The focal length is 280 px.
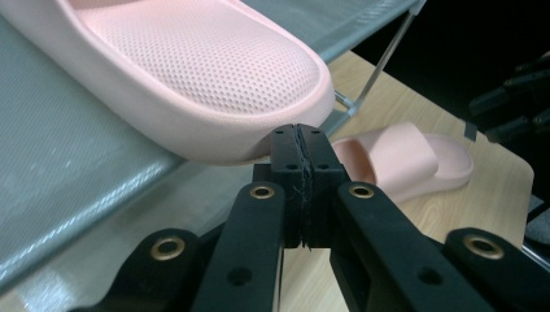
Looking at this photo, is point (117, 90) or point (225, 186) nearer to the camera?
point (117, 90)

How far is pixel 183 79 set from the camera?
123mm

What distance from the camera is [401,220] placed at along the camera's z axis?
0.213 feet

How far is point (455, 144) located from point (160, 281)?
0.473 metres

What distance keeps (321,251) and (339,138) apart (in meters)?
0.178

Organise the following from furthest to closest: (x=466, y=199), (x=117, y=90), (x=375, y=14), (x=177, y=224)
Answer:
(x=466, y=199) > (x=177, y=224) > (x=375, y=14) > (x=117, y=90)

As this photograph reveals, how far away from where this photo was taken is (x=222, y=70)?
13.2 cm

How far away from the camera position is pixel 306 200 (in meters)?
0.086

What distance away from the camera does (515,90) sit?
343mm

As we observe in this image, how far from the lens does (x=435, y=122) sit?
49.8cm

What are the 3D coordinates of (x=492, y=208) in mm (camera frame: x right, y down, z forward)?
(311, 75, 400)

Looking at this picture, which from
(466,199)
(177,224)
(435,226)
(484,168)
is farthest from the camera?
(484,168)

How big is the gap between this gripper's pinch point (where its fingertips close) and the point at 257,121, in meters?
0.020

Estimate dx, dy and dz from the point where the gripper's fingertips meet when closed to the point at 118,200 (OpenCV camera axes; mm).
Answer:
(-69, 23, 8)

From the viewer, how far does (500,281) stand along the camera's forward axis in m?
0.049

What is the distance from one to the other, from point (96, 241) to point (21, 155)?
180 mm

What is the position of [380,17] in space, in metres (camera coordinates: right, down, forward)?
(0.094, -0.123, 0.249)

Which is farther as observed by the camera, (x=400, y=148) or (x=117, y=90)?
(x=400, y=148)

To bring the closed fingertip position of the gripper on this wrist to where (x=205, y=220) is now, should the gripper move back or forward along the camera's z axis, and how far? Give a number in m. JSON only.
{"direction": "forward", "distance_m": 0.194}

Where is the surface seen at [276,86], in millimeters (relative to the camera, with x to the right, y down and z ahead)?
(1, -33, 132)

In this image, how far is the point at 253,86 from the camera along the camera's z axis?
0.419 feet

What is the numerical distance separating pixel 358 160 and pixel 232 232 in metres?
0.312

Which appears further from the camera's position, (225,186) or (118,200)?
(225,186)

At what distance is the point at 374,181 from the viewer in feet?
1.082

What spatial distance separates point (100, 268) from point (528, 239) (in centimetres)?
156.5

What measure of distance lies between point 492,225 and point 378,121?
215 mm

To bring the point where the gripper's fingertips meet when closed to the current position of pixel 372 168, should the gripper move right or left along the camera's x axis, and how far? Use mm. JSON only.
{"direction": "right", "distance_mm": 108}
